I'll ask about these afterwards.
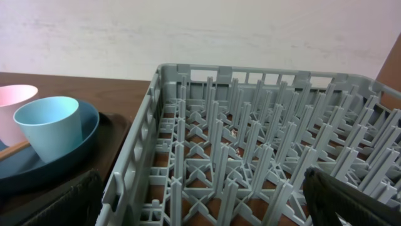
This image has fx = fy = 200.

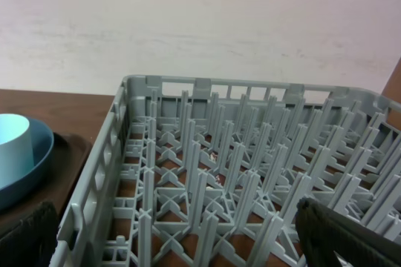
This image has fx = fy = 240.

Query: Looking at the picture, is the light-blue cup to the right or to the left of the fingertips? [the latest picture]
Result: left
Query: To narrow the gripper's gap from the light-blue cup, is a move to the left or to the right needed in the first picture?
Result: left
